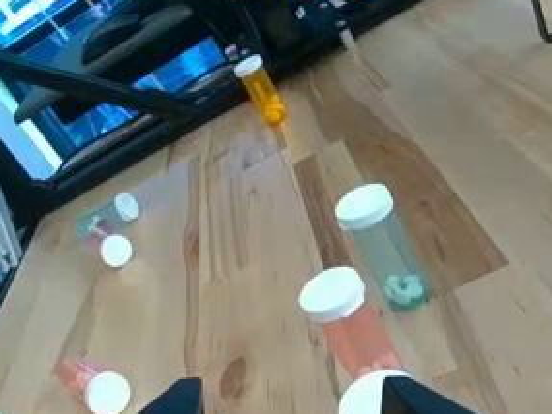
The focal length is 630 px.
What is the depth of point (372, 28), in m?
0.651
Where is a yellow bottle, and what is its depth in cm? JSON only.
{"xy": [250, 70], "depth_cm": 57.8}
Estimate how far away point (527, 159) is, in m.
0.353
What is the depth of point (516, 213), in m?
0.324
